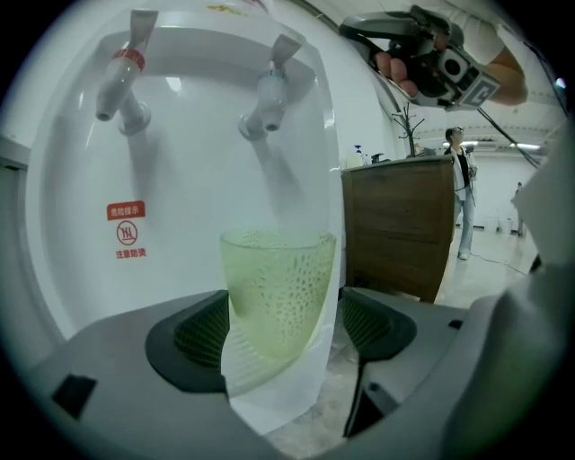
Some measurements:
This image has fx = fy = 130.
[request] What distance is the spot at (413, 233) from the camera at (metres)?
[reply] 0.437 m
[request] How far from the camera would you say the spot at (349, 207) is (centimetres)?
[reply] 65.3 cm
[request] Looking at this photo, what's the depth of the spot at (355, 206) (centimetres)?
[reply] 62.7 cm
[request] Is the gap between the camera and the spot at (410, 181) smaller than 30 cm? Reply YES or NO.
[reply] NO
